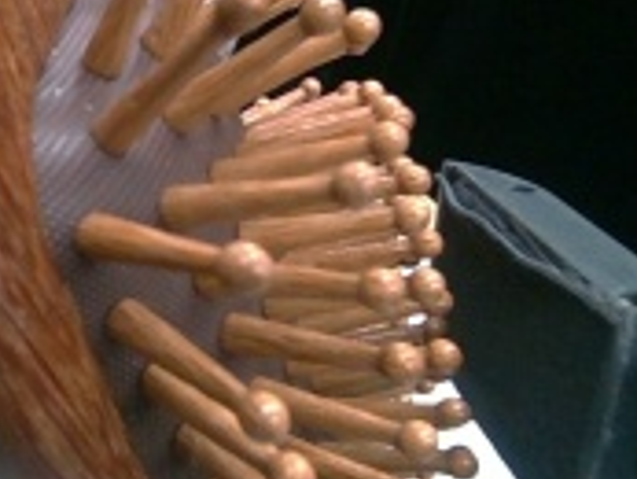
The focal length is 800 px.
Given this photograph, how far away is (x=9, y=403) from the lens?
0.057m

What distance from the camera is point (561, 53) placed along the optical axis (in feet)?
4.409

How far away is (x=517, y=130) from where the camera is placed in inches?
55.49

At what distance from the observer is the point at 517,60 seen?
4.573 ft

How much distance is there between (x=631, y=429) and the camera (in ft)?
0.285

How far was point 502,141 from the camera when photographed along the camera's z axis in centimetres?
142.8
